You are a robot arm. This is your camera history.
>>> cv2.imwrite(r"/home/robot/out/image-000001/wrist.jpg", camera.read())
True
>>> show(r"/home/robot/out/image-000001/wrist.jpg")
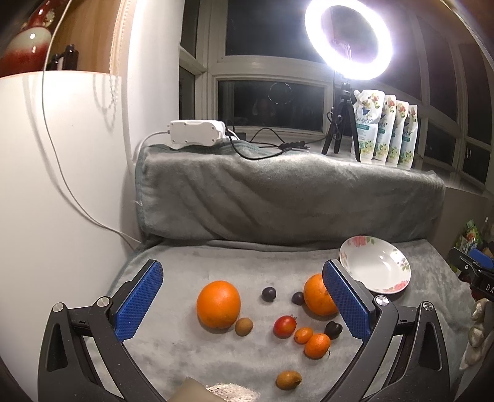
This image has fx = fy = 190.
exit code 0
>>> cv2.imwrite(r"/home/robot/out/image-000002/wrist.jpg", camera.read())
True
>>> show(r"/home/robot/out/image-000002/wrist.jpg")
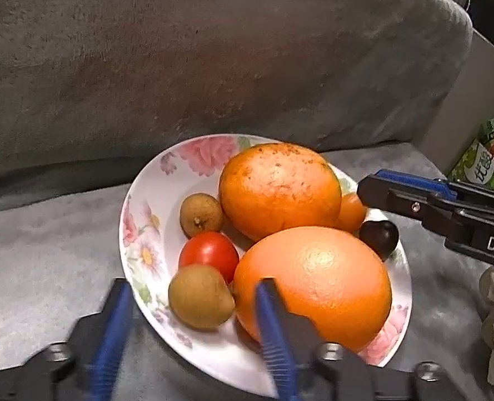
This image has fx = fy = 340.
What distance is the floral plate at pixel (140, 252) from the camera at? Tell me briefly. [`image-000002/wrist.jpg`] 0.16 meters or so.
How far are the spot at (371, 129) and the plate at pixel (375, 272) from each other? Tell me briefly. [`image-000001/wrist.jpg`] Approximately 0.40 meters.
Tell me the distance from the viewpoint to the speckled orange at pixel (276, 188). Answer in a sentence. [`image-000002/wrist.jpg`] The camera is 0.17 meters from the speckled orange at pixel (276, 188).
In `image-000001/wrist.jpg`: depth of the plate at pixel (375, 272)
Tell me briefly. Around 0.31 meters.
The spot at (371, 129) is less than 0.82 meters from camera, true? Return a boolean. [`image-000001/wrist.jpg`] true
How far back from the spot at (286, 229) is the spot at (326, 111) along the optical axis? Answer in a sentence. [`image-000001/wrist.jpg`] That's about 0.56 meters.
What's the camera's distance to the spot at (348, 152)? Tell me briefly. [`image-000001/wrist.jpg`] 0.53 meters from the camera.
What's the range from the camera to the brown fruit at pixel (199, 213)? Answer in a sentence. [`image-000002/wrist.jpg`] Its depth is about 0.18 meters.
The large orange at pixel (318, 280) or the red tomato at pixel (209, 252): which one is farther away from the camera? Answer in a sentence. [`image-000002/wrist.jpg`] The red tomato is further away.
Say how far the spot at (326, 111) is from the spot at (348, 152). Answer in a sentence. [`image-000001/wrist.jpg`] That's roughly 0.58 meters.
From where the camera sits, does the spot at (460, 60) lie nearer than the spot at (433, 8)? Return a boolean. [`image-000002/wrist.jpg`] false
